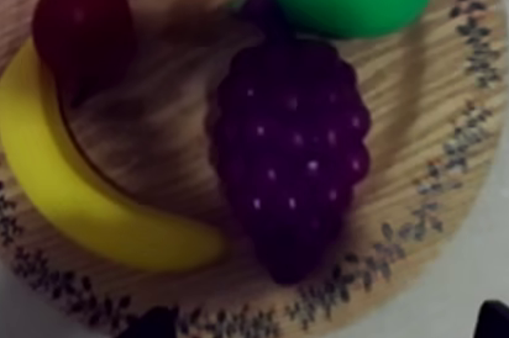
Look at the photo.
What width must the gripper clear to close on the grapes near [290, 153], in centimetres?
7.2 cm.
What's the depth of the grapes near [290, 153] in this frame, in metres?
0.203 m.
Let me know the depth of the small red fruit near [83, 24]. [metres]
0.183 m.
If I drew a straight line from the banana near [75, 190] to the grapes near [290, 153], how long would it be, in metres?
0.108 m.
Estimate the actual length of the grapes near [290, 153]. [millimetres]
105 mm.
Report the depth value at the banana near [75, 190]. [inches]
8.4 in.
